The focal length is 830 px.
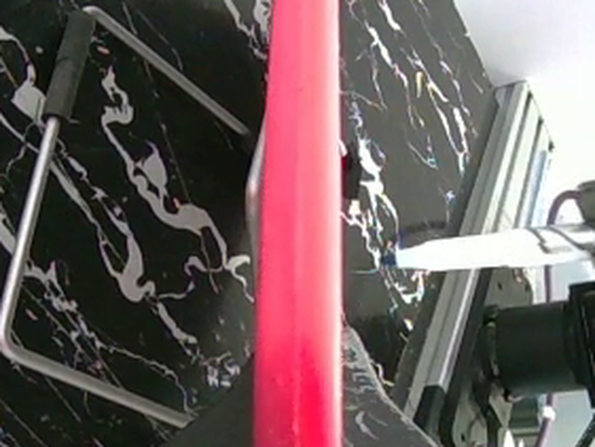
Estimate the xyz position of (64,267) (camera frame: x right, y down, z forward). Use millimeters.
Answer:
(-85, 16, 304)

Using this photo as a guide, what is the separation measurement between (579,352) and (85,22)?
37.1 centimetres

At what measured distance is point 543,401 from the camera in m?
0.640

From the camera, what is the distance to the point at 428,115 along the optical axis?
1.953ft

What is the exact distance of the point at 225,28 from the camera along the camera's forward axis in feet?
1.361

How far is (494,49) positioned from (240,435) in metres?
0.723

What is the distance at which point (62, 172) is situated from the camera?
12.29 inches

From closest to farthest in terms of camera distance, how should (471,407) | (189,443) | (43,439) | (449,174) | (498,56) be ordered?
(189,443) < (43,439) < (471,407) < (449,174) < (498,56)

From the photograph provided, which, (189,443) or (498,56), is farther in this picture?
(498,56)

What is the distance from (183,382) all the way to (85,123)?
0.112m

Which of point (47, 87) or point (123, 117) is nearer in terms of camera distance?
point (47, 87)

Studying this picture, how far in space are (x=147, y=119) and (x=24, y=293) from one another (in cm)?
10.2

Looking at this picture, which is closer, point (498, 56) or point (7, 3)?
point (7, 3)

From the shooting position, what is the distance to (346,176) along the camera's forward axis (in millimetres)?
479

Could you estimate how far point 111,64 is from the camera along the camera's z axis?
0.345 meters

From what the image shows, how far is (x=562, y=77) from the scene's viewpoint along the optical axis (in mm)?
769

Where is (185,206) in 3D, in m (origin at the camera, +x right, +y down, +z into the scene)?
(-0.049, -0.007, 0.364)

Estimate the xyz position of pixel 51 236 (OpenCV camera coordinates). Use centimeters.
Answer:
(-9.0, 0.5, 30.2)

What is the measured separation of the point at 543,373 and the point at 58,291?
36.2 centimetres

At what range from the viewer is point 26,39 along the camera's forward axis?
311 mm

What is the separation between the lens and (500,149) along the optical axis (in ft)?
2.361

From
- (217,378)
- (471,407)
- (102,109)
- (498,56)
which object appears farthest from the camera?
(498,56)

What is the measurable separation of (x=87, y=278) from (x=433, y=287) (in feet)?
0.960
